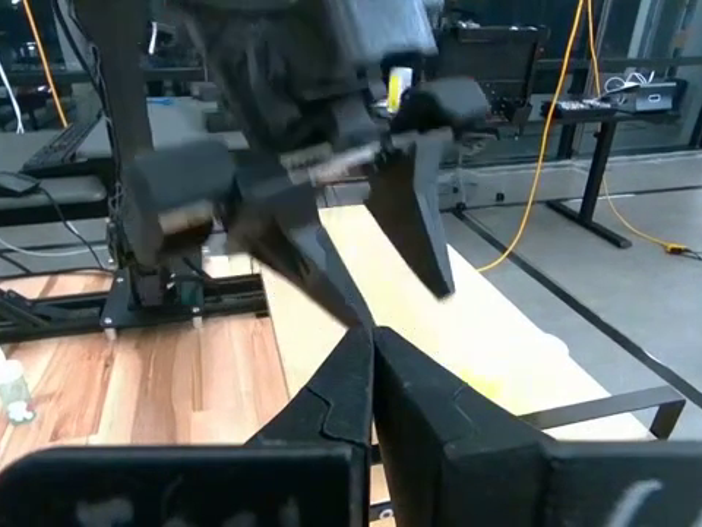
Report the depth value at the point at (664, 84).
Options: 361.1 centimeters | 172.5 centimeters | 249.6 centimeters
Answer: 249.6 centimeters
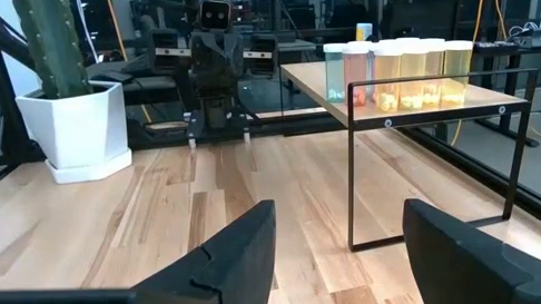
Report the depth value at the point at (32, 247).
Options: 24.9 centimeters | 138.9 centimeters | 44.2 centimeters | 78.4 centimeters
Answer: 44.2 centimeters
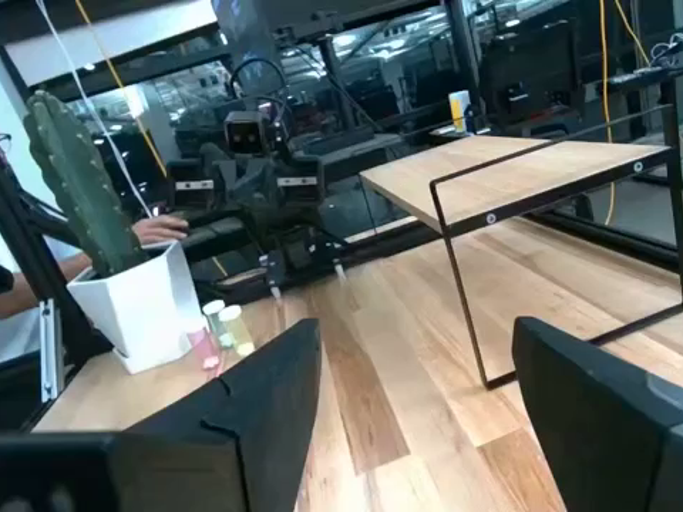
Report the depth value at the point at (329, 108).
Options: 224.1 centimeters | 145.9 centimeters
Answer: 145.9 centimeters
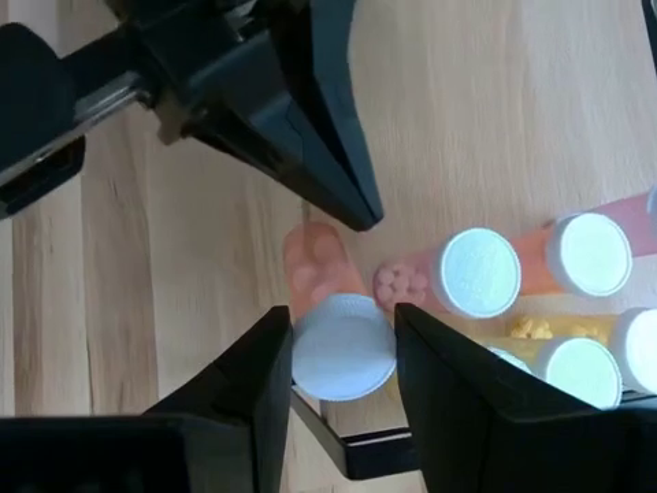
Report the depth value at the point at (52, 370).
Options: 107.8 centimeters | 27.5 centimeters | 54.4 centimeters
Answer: 27.5 centimeters
